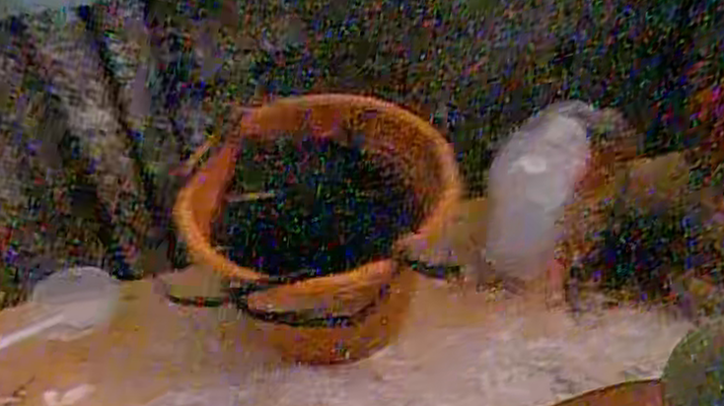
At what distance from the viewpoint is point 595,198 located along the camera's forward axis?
0.915 m

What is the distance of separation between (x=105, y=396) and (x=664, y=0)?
732mm

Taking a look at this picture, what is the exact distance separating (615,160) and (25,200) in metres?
0.643

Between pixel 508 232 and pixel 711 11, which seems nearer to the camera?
pixel 711 11

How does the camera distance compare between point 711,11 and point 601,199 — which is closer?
point 711,11

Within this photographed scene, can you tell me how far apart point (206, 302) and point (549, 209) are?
0.413m

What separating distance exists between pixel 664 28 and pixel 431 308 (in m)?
0.400

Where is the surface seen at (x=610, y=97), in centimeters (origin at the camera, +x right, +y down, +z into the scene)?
(27.1, -11.6, 84.6)

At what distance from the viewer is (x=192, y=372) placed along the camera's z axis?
34.51 inches

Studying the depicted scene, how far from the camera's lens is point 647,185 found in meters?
0.916

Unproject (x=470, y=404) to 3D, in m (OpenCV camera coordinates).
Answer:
(0.117, 0.219, 0.843)

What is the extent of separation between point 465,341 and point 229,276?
305 mm

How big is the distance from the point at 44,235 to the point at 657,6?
0.677 meters

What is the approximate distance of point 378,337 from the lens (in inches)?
35.17

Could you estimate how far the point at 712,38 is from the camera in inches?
32.48

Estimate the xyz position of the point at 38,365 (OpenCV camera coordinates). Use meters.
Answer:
(-0.371, 0.187, 0.891)

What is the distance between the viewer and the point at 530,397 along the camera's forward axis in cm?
85.0

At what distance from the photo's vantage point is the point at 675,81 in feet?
2.801

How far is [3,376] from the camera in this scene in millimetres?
879

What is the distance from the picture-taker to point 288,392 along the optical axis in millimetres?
845
